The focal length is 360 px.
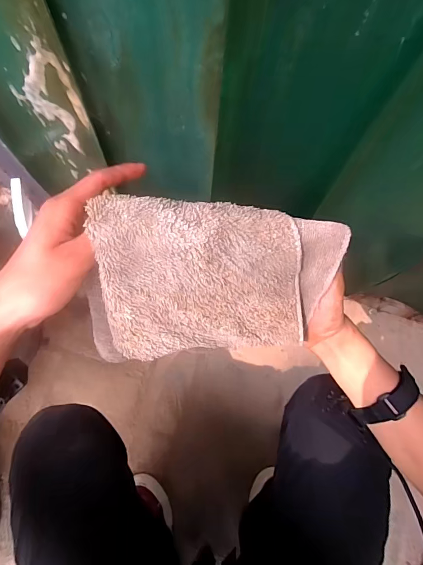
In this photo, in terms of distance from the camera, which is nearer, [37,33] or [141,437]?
[37,33]

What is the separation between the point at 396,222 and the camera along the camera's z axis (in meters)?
0.467

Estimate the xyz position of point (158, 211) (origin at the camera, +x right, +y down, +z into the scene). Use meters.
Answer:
(-0.039, -0.051, 0.257)

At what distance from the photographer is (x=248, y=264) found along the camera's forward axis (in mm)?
284

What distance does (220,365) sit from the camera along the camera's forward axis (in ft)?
2.738

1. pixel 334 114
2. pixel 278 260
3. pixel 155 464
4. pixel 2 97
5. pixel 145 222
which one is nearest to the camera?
pixel 145 222

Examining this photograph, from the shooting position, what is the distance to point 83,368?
2.676 feet

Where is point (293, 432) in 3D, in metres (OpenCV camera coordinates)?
(0.113, 0.208, 0.507)

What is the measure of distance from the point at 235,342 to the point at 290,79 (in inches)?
9.34

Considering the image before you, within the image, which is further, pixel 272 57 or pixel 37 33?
pixel 37 33

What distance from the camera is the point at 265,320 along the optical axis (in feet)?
1.082

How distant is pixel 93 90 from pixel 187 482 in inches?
29.32

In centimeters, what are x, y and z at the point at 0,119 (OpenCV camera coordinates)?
(-31.0, -23.9, 51.1)

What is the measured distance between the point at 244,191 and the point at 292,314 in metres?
0.163

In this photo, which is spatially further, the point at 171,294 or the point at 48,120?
the point at 48,120

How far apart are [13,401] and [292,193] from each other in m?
0.722

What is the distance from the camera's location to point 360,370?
37.6cm

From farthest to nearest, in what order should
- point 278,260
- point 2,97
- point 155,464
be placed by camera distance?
1. point 155,464
2. point 2,97
3. point 278,260

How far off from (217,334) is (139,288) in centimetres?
9.6

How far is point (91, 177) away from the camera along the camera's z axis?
0.930 feet

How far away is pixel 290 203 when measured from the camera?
424mm

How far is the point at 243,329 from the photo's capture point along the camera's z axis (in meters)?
0.334

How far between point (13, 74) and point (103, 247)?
295 mm
